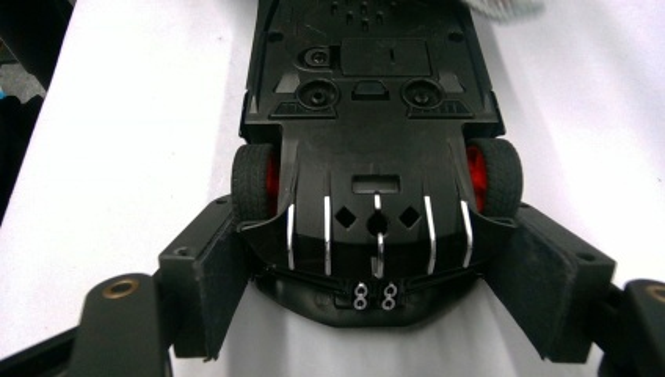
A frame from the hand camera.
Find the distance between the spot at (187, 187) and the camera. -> 4.6 in
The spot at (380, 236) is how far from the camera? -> 2.6 in
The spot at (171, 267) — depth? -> 2.4 in
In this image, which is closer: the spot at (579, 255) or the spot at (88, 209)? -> The spot at (579, 255)
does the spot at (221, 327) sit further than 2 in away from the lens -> Yes
